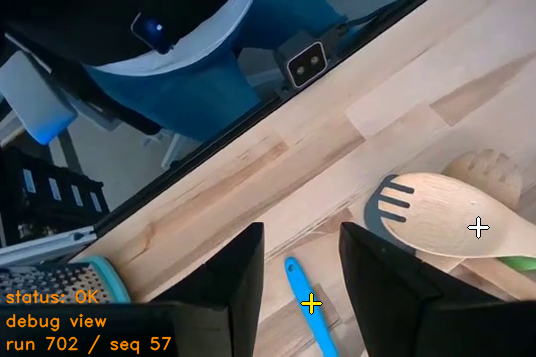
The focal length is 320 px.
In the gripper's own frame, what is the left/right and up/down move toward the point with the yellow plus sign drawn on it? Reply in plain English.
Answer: Translate 0.8 inches to the right and 6.0 inches down.
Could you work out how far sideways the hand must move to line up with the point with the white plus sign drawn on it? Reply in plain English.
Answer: I'd say 5.7 inches to the right.
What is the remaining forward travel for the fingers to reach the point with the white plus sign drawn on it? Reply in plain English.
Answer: Roughly 4.8 inches ahead of the tips.
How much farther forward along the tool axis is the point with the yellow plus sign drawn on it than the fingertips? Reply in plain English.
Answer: The point with the yellow plus sign drawn on it is 5.4 inches ahead.
